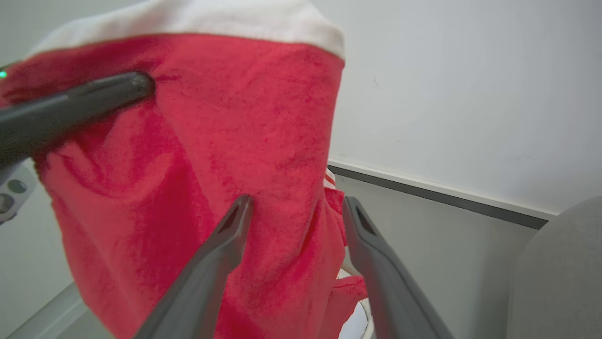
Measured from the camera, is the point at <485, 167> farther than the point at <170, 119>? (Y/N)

Y

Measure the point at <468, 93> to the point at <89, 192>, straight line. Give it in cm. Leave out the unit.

67.6

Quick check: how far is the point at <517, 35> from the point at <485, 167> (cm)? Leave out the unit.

30.8

